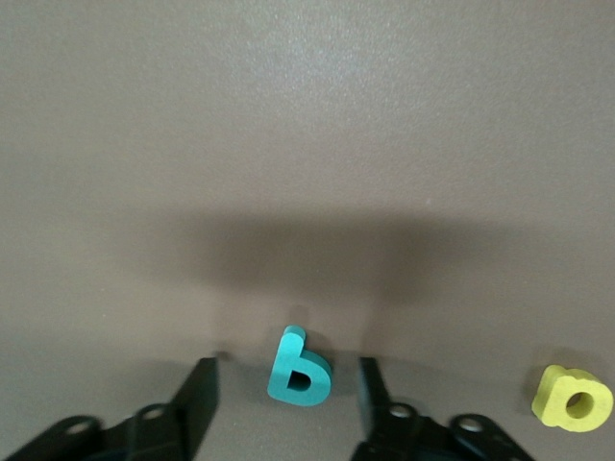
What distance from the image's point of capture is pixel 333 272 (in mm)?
148

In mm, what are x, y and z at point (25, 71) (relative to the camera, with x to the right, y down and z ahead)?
(-108, -62, 140)

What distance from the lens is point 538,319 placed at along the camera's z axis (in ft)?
0.48

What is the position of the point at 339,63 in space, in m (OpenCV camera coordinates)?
(0.010, -0.061, 0.132)

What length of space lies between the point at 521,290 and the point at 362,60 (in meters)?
0.11

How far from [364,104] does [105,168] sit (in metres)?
0.10

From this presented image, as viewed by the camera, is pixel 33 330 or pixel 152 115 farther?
pixel 33 330

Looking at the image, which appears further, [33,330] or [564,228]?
[33,330]

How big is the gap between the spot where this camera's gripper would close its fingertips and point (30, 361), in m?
0.12

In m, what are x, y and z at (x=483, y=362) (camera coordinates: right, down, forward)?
(0.071, 0.052, 0.152)

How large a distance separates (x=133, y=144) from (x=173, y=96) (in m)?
0.03

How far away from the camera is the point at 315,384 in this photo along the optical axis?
153 mm

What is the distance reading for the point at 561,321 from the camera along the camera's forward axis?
0.15 metres

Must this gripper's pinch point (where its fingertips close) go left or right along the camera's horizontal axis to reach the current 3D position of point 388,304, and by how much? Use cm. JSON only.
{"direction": "right", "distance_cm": 4.2}

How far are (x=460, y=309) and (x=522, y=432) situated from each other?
0.207 ft

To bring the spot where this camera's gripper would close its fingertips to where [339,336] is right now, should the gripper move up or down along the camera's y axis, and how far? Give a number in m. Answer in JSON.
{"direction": "up", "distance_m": 0.020}

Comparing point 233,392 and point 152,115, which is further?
point 233,392

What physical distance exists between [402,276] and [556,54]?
0.09 m

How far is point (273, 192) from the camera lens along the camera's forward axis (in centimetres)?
14.3

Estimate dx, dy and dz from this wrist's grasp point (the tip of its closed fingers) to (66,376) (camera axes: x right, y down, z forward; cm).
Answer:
(-10.0, 0.2, 0.3)

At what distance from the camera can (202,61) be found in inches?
5.33

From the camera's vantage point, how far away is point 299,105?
0.14 m

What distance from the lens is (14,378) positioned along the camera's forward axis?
6.66 inches

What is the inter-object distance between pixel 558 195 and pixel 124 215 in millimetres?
167

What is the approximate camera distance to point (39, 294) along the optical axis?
0.16 m
